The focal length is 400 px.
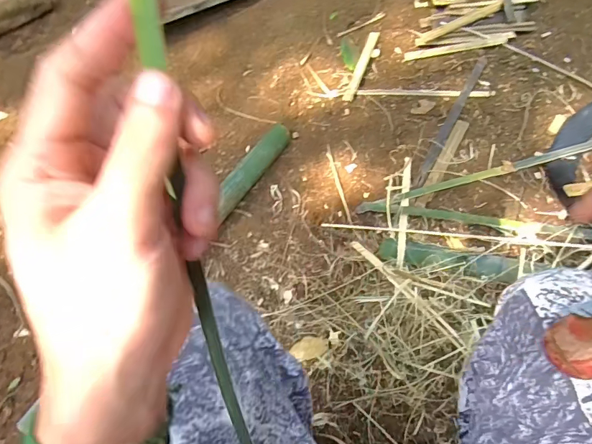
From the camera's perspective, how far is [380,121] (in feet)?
3.229

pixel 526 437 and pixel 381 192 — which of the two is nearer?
pixel 526 437

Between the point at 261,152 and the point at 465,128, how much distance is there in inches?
18.98

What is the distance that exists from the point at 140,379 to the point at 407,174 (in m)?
0.835

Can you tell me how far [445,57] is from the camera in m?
1.040

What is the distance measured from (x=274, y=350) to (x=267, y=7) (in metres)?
1.231

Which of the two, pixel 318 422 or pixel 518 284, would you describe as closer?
pixel 518 284

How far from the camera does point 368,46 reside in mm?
1099

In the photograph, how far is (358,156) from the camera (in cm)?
96.2

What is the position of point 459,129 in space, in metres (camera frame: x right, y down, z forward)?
(0.388, -0.219, 0.929)

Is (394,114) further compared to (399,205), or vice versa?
(394,114)

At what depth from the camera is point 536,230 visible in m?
0.787

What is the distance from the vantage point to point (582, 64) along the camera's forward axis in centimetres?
101.8

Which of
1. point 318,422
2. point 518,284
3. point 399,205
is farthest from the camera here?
point 399,205

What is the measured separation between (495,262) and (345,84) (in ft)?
1.952

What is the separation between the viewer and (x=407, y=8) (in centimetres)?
110.0

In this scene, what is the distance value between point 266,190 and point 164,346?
2.580ft

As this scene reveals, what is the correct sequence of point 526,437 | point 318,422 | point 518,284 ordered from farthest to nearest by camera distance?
point 318,422 → point 518,284 → point 526,437

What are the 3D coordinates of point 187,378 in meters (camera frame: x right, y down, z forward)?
(-0.083, 0.121, 0.321)

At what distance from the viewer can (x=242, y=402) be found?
336 millimetres

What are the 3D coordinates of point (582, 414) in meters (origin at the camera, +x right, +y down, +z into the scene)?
(0.221, 0.149, 0.295)

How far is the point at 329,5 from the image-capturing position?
49.12 inches

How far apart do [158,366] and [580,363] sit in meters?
0.258
